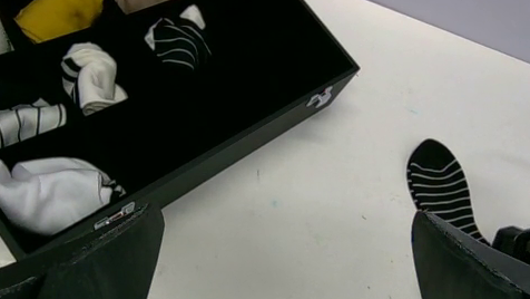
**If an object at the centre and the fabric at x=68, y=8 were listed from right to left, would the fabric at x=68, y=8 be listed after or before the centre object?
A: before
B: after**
B

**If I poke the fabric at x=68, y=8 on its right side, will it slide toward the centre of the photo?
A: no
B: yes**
A

